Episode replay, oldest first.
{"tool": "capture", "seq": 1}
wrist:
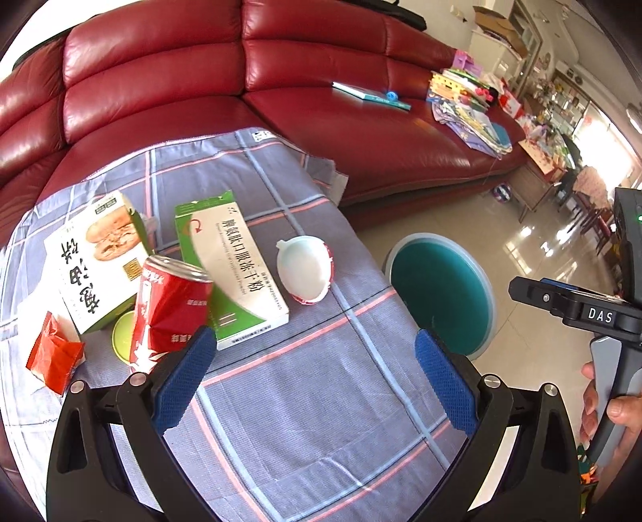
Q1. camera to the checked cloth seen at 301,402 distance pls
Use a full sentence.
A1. The z-distance from the camera to the checked cloth seen at 301,402 is 19.1 cm.

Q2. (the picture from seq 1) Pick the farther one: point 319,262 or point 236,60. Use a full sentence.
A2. Between point 236,60 and point 319,262, the one that lies farther from the camera is point 236,60.

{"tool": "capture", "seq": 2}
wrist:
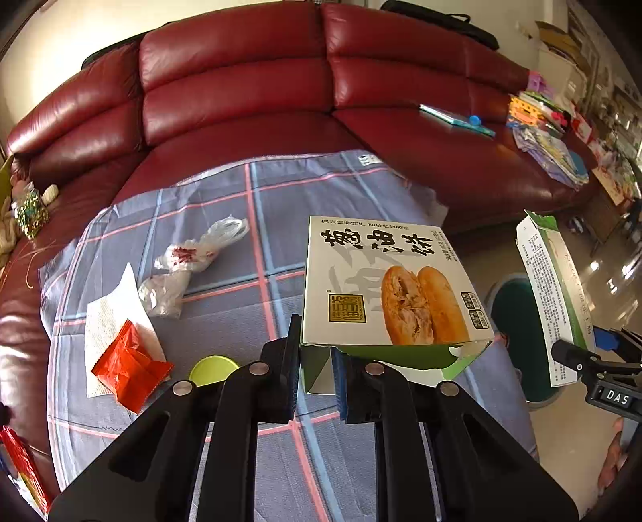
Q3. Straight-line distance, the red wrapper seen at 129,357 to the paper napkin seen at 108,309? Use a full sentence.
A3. distance from the red wrapper seen at 129,357 to the paper napkin seen at 108,309 is roughly 11.9 cm

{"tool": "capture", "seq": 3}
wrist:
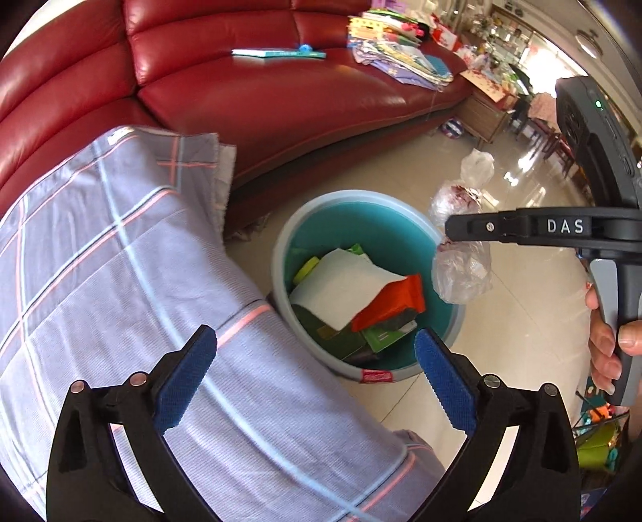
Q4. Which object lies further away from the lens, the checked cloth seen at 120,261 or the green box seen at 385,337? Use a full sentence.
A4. Ranking the checked cloth seen at 120,261 and the green box seen at 385,337 by depth, the farther comes out as the green box.

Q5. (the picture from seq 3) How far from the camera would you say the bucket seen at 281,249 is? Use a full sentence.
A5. Relative to the camera, the bucket seen at 281,249 sits at a depth of 25.6 cm.

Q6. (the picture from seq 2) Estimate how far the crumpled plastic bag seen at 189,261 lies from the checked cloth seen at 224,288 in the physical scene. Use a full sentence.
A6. The crumpled plastic bag seen at 189,261 lies at a distance from the checked cloth seen at 224,288 of about 5.0 cm.

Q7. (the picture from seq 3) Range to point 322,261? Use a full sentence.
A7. The camera is separated from point 322,261 by 37.6 cm.

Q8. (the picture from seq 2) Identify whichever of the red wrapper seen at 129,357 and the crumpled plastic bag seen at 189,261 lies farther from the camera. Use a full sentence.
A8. Depth comparison of the red wrapper seen at 129,357 and the crumpled plastic bag seen at 189,261: the farther is the crumpled plastic bag.

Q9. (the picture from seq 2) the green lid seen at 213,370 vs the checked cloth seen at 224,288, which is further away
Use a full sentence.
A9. Between the green lid seen at 213,370 and the checked cloth seen at 224,288, the object deeper in the scene is the checked cloth.

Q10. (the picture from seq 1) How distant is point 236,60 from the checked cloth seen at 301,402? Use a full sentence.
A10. Measured point to point, the checked cloth seen at 301,402 and point 236,60 are 100.8 cm apart.

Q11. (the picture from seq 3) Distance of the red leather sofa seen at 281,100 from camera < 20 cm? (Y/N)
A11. N

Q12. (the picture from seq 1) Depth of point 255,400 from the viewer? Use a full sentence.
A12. Looking through the camera, point 255,400 is about 18.5 cm away.

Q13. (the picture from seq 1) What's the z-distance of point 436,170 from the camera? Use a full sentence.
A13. The depth of point 436,170 is 69.2 cm.

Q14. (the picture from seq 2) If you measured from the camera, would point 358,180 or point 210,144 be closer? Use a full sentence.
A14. Between point 358,180 and point 210,144, the one closer to the camera is point 358,180.

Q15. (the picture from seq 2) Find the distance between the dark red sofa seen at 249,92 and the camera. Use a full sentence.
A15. The distance between the lens and the dark red sofa seen at 249,92 is 68.3 cm.

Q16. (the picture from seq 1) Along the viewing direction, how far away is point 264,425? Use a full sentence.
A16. The distance between the lens and point 264,425 is 17.3 cm.

